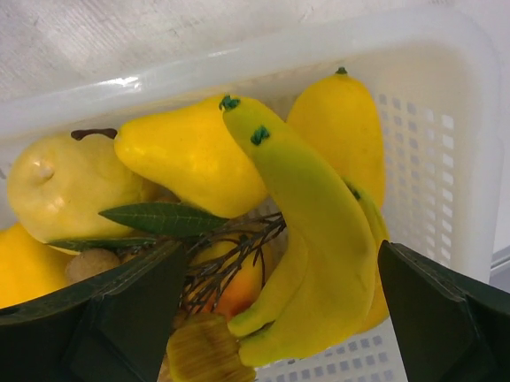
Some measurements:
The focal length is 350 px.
Operator: 7 centimetres forward along the gripper axis — would that still leave it short of the pale yellow fruit located at [65, 179]? (yes/no)
Robot: no
Operator: By how much, and which way, is the pale yellow fruit located at [65, 179] off to the side of the gripper?
Robot: left: 10.9 centimetres
Operator: sideways move needed to align with the basket located at [428, 64]?
Robot: right: 6.4 centimetres
Operator: How much approach distance remains between the fingertips and the basket located at [428, 64]?
Robot: about 5.2 centimetres
